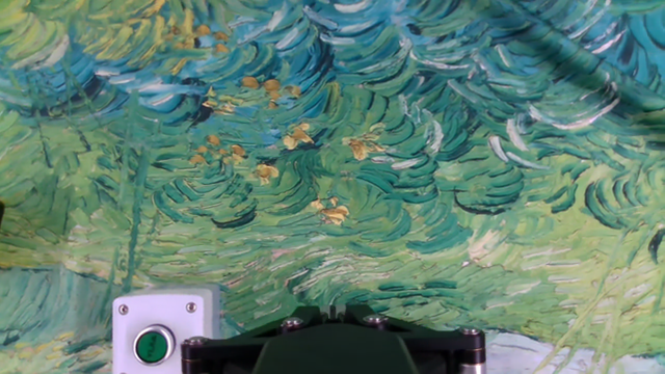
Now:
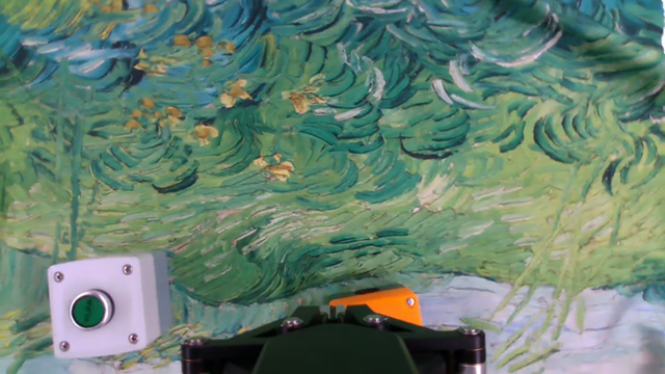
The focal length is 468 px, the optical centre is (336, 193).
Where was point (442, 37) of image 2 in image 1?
[501, 96]
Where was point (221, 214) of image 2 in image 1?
[276, 253]
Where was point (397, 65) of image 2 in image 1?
[456, 120]
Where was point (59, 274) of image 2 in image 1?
[124, 307]
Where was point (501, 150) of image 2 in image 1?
[552, 210]
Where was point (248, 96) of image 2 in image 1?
[310, 139]
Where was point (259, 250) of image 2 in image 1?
[309, 291]
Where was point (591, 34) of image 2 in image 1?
[649, 105]
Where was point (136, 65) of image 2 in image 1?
[205, 103]
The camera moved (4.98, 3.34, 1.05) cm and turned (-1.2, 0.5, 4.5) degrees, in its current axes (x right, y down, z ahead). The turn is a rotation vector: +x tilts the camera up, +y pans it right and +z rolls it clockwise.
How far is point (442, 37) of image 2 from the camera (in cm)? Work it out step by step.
Match in image 1: (501, 96)
Lens distortion: small
Without the rotation = (501, 96) rotated by (1.2, -0.5, -4.5) degrees = (489, 74)
Disparity in x = 489 − 442 = 47 px
Pixels from centre = 489 − 336 = 153 px
Depth = (focal length × move right − pixels from centre × move ahead) / disparity = (468 × 4.98 − 153 × 1.05) / 47 = (2330.64 − 160.65) / 47 = 2169.99 / 47 = 46.2 cm
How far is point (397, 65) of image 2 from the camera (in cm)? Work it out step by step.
Match in image 1: (456, 120)
Lens distortion: small
Without the rotation = (456, 120) rotated by (1.2, -0.5, -4.5) degrees = (446, 101)
Disparity in x = 446 − 397 = 49 px
Pixels from centre = 446 − 336 = 110 px
Depth = (focal length × move right − pixels from centre × move ahead) / disparity = (468 × 4.98 − 110 × 1.05) / 49 = (2330.64 − 115.5) / 49 = 2215.14 / 49 = 45.2 cm
